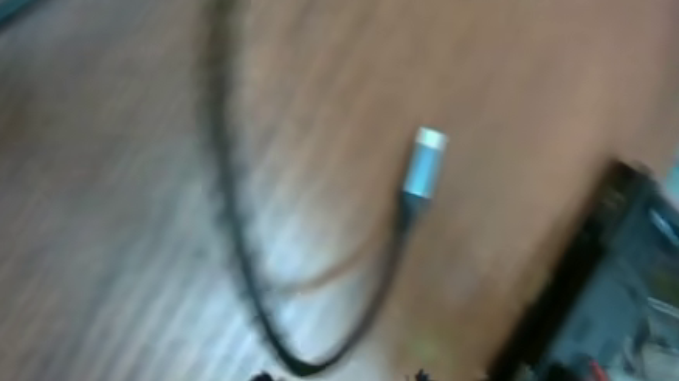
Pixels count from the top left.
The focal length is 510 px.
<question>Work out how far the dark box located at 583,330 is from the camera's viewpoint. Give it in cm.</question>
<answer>25.8</answer>
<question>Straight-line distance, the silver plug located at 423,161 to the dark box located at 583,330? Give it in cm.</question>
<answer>13.6</answer>
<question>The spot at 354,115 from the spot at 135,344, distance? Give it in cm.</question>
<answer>11.0</answer>
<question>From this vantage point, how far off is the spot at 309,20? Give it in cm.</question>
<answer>17.1</answer>
